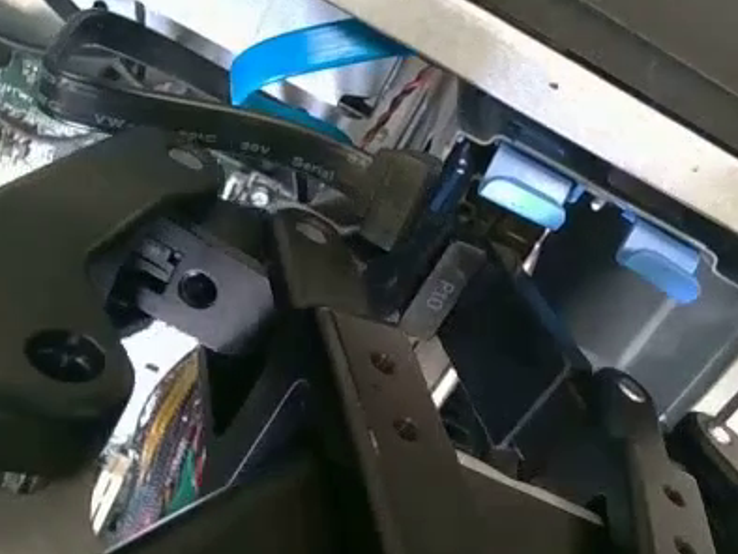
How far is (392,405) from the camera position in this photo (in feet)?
0.28

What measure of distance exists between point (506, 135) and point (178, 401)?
0.17m

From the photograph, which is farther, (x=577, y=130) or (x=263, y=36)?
(x=263, y=36)

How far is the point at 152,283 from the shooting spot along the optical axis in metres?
0.11

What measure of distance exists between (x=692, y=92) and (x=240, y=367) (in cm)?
8.1

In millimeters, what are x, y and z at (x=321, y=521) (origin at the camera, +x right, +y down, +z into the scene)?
(-5, 25, 77)

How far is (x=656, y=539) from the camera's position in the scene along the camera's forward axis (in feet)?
0.27

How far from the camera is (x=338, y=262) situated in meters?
0.12

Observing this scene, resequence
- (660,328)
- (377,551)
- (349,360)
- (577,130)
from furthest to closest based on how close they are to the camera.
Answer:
1. (660,328)
2. (577,130)
3. (349,360)
4. (377,551)

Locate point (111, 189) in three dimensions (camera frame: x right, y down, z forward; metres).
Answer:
(-0.034, -0.012, 0.101)

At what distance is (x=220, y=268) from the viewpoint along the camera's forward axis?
0.11m

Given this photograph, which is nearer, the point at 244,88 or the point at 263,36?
the point at 244,88

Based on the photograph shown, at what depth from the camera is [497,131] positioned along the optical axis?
134 mm

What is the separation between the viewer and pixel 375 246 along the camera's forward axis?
14.7cm

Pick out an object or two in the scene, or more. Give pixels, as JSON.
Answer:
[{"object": "thin blue cable", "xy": [306, 57]}, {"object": "disk wire", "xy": [205, 130]}]

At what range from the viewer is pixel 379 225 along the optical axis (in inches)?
5.75

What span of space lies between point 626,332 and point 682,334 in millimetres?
27

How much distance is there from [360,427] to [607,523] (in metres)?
0.04
